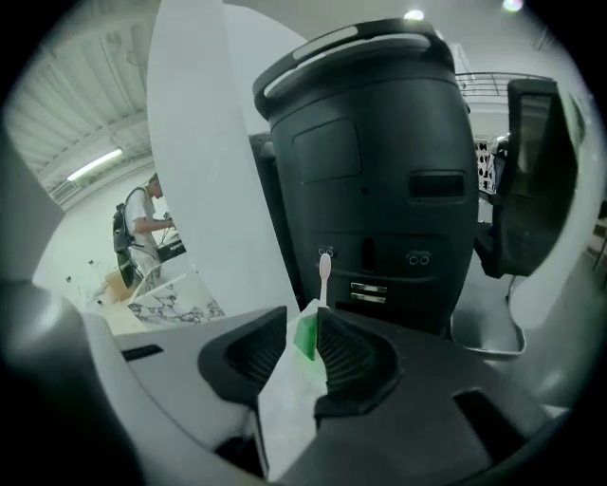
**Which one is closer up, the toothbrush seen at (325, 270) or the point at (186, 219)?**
the toothbrush seen at (325, 270)

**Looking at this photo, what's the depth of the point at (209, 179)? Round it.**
29 centimeters

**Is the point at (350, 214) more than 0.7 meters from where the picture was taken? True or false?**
false

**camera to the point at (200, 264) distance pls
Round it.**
31 centimeters

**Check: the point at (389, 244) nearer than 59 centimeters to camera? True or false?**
true

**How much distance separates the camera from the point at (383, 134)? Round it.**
21 centimeters

